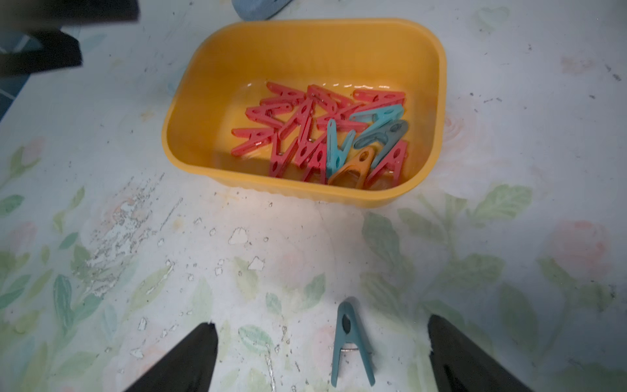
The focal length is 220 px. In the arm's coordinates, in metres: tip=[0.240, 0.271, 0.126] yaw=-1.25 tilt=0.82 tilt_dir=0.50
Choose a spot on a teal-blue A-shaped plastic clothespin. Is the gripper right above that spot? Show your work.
Teal-blue A-shaped plastic clothespin: at (349, 334)
Where the gripper would land: (338, 307)
Offset right in the image ~ 0.009 m
Offset up in the image ~ -0.018 m
Image right, in the arm's axes = (cos(yaw), sin(yaw)) = (cos(-1.25), sin(-1.25)) = (0.315, -0.949)
Image up, in the arm's axes = (-sin(yaw), cos(yaw)) = (0.949, 0.315)
Move = offset right * image right + offset up * image up = 0.009 * (0.315, -0.949) + (-0.018) * (0.949, 0.315) = (-0.014, -0.014) m
Target = tip + move = (0.240, 0.271) + (-0.014, -0.014) = (0.226, 0.257) m
Distance to move = sqrt((-0.014)**2 + (-0.014)**2) = 0.01980 m
Lined up (within 0.02 m)? 0.01980 < 0.02, so yes
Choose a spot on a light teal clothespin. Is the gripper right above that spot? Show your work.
Light teal clothespin: at (336, 154)
Where the gripper would land: (338, 307)
Offset right in the image ~ 0.001 m
Offset up in the image ~ 0.138 m
Image right, in the arm's axes = (cos(yaw), sin(yaw)) = (cos(-1.25), sin(-1.25)) = (0.315, -0.949)
Image up, in the arm's axes = (-sin(yaw), cos(yaw)) = (0.949, 0.315)
Move = offset right * image right + offset up * image up = 0.001 * (0.315, -0.949) + 0.138 * (0.949, 0.315) = (0.131, 0.043) m
Target = tip + move = (0.240, 0.271) + (0.131, 0.043) = (0.371, 0.314) m
Distance to move = sqrt(0.131**2 + 0.043**2) = 0.138 m
Lined up (within 0.02 m)? 0.138 >= 0.02, so no
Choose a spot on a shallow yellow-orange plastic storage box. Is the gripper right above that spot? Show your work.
Shallow yellow-orange plastic storage box: at (345, 55)
Where the gripper would land: (338, 307)
Offset right in the image ~ 0.015 m
Offset up in the image ~ 0.241 m
Image right, in the arm's axes = (cos(yaw), sin(yaw)) = (cos(-1.25), sin(-1.25)) = (0.315, -0.949)
Image up, in the arm's axes = (-sin(yaw), cos(yaw)) = (0.949, 0.315)
Move = offset right * image right + offset up * image up = 0.015 * (0.315, -0.949) + 0.241 * (0.949, 0.315) = (0.233, 0.062) m
Target = tip + move = (0.240, 0.271) + (0.233, 0.062) = (0.473, 0.333) m
Distance to move = sqrt(0.233**2 + 0.062**2) = 0.241 m
Lined up (within 0.02 m)? 0.241 >= 0.02, so no
